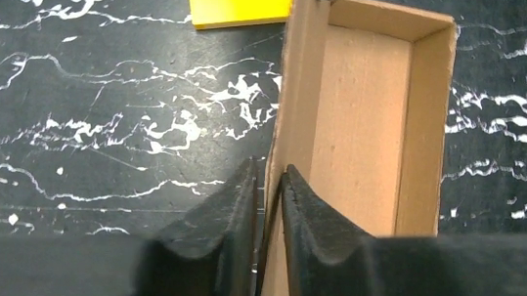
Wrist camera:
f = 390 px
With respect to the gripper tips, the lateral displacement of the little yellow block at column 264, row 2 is 7mm to the left.
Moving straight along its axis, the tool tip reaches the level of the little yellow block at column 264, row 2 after 183mm.
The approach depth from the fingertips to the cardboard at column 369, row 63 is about 153mm.
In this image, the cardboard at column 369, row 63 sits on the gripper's right.
